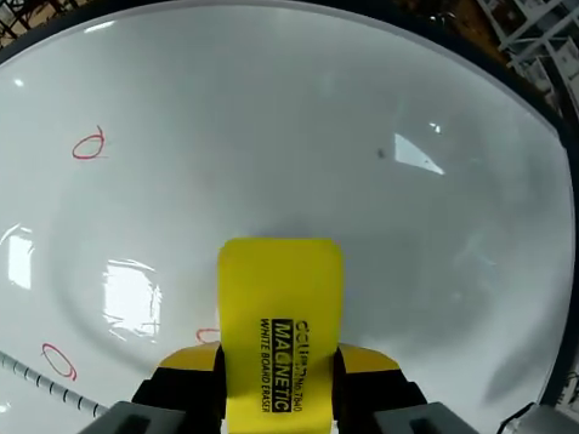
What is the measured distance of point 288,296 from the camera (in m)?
0.089

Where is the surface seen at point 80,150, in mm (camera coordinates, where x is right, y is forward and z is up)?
(-144, 130, 50)

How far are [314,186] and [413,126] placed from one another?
8.4 centimetres

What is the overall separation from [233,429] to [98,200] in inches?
5.84

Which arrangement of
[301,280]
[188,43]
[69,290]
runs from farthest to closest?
[188,43] → [69,290] → [301,280]

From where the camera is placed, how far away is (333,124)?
0.477ft

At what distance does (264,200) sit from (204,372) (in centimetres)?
9.0

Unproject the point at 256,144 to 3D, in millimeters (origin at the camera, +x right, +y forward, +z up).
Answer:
(-18, 140, 41)

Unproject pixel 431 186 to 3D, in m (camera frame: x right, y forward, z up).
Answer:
(0.092, 0.147, 0.021)

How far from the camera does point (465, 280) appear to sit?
0.463ft

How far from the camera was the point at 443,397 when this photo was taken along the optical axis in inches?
5.08

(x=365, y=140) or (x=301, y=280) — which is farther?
(x=365, y=140)

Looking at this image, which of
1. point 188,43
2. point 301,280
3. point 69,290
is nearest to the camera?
point 301,280

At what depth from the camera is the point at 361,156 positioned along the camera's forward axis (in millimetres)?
144

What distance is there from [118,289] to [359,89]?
0.197 meters

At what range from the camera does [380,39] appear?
0.161m

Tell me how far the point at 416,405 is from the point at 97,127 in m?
0.221

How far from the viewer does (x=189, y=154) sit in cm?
13.6

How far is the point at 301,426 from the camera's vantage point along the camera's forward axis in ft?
0.269

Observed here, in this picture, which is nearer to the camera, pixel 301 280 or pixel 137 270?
pixel 301 280

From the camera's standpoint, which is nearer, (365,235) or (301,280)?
(301,280)

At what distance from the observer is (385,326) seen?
13.3cm

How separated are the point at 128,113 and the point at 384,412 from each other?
0.201m
